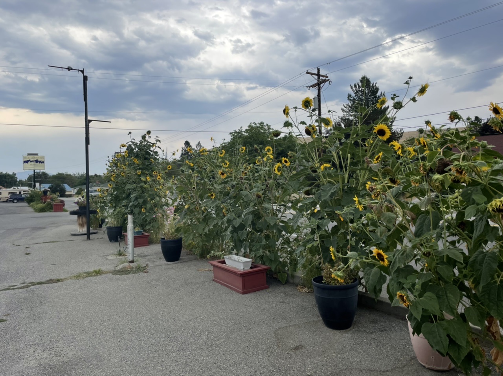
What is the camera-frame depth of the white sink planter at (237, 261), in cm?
489.8
